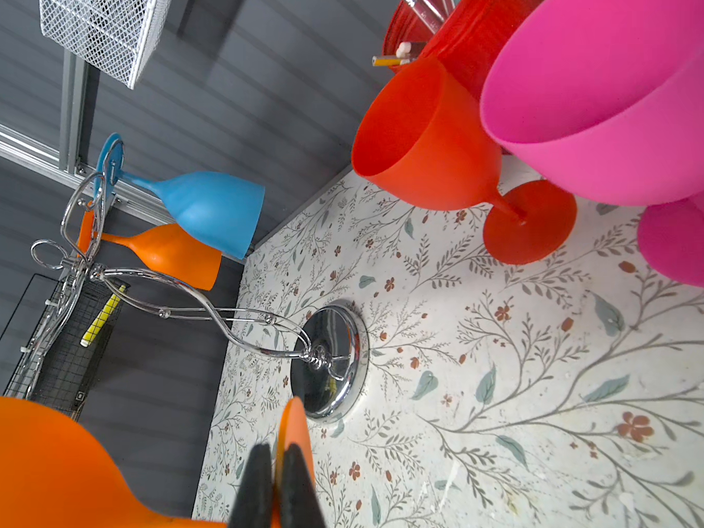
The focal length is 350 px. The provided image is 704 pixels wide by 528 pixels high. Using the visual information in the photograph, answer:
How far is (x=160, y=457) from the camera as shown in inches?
25.84

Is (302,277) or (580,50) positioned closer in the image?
(580,50)

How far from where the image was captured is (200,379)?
76.0 cm

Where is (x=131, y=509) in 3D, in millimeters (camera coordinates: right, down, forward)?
(-69, 72, 97)

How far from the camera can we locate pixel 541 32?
193mm

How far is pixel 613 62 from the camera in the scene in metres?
0.202

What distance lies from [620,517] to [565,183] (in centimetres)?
18.8

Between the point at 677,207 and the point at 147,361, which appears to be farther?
the point at 147,361

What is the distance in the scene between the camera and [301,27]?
46.9 cm

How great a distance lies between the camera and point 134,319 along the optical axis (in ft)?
2.278

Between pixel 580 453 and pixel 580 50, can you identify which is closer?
pixel 580 50

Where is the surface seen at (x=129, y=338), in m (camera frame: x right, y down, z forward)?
(-0.485, 0.153, 0.678)

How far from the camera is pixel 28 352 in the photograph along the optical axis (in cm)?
52.6

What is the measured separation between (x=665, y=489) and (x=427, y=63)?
268 mm

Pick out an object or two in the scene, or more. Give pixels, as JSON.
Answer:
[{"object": "wine glass rack", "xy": [329, 364]}, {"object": "blue glass", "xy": [207, 209]}]

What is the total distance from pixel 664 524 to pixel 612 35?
9.32 inches

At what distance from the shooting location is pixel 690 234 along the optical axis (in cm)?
26.4

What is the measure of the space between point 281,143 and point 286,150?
0.019 metres
